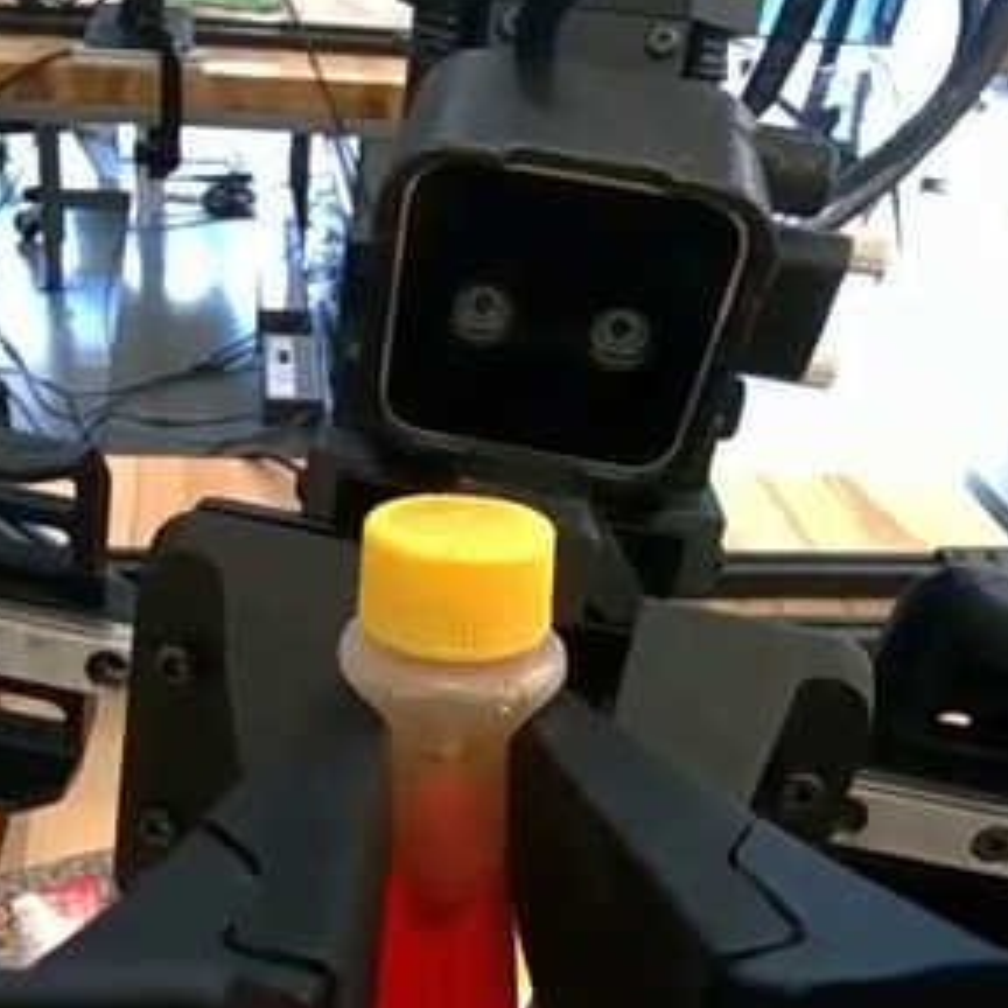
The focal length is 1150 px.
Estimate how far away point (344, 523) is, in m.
0.154
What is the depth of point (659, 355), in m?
0.149
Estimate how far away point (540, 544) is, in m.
0.095
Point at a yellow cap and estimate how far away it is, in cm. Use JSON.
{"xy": [453, 582], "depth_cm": 9.1}
